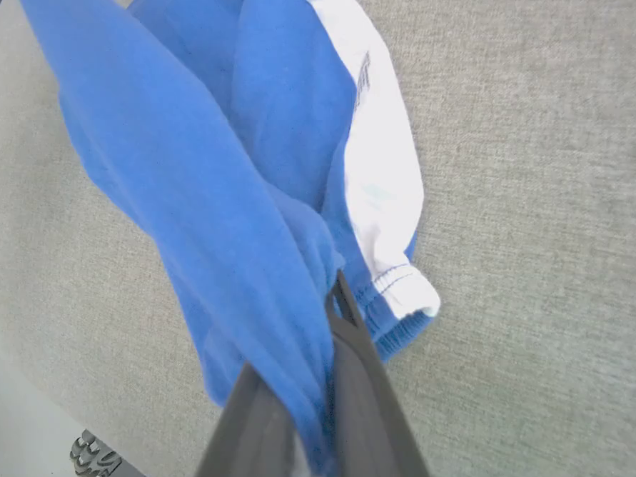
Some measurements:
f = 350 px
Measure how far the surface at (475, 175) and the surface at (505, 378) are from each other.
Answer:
76 millimeters
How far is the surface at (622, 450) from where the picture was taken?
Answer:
113 millimeters
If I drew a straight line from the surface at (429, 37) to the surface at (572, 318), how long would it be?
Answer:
126 millimeters
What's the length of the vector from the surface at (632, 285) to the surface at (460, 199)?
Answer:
60 millimeters
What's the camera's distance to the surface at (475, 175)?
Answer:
140 millimeters
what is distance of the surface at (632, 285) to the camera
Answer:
116 millimeters
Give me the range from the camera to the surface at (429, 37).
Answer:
156 millimeters
